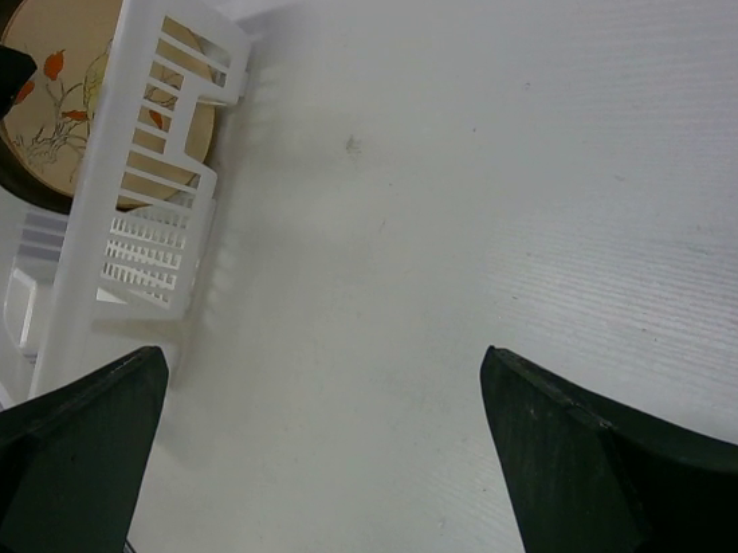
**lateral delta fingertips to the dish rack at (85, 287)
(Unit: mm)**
My estimate is 196 mm to the left.

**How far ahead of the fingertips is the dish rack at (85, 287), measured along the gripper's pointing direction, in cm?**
Roughly 19.9 cm ahead of the tips.

